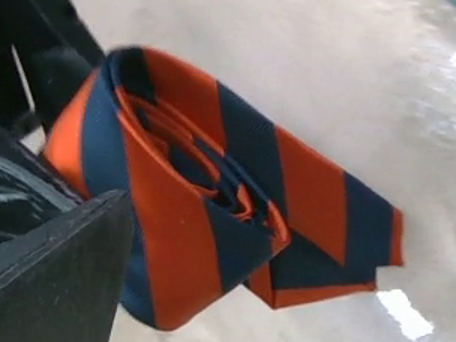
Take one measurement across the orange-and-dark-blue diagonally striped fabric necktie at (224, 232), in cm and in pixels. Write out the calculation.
Actual size ≈ 12.5 cm
Opposite edges: (60, 118), (320, 299)
Apparent size = √((320 - 60)² + (299 - 118)²) = 317 px
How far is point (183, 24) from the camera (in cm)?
46.0
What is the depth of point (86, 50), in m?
0.234
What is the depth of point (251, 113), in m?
0.218
